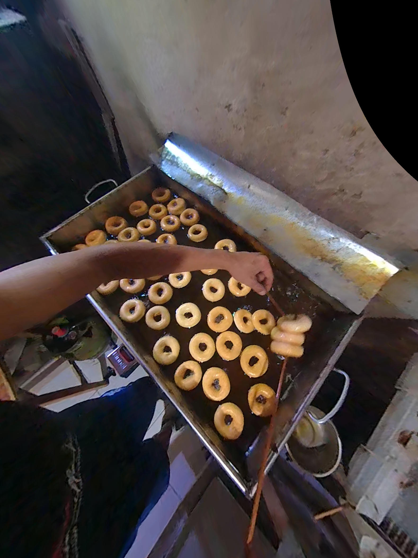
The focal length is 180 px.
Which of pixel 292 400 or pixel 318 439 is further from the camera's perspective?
pixel 318 439

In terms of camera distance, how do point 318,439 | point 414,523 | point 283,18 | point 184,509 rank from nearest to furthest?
point 283,18 < point 414,523 < point 318,439 < point 184,509

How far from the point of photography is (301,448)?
2.229 ft

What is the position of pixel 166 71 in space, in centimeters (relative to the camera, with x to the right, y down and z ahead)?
(-12.0, -58.0, 49.4)

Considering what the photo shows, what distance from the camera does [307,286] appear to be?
54.9 centimetres

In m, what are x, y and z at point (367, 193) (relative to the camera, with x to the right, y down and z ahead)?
(0.332, -0.179, 0.368)

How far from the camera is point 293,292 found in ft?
1.843

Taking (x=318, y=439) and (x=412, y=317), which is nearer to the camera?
(x=412, y=317)

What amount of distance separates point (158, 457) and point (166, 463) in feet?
0.111

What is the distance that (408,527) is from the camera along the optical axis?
0.381 m

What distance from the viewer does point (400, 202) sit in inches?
13.38

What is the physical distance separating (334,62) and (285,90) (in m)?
0.077

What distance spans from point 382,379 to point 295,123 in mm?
826

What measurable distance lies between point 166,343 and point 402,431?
0.546 meters

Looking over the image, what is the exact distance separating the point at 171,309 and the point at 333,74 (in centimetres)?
60.6

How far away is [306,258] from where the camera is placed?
497mm

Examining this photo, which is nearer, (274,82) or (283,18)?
(283,18)

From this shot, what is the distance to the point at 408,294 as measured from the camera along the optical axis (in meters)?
0.456

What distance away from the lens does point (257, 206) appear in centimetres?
55.9

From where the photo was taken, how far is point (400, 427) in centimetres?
36.1

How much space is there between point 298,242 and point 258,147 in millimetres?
275

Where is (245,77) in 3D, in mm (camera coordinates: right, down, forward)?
(74, -413, 361)

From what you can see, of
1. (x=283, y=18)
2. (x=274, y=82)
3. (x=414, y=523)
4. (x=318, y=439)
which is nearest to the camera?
(x=283, y=18)
